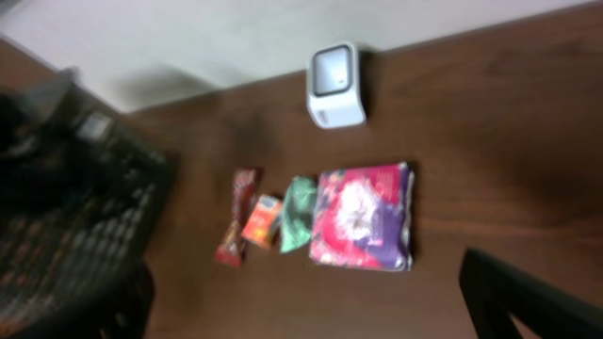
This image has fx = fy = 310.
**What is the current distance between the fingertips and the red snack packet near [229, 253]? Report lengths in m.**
0.445 metres

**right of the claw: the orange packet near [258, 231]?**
No

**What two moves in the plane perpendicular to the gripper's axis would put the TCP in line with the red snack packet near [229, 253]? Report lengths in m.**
Left: 0.118 metres; down: 0.271 metres

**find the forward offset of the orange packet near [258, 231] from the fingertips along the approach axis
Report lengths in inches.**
12.7 inches

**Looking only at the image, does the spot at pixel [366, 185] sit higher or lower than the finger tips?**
Higher

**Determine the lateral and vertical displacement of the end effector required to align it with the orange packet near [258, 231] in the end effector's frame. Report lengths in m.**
Left: 0.065 metres; down: 0.217 metres

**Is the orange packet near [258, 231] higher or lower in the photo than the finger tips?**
Higher

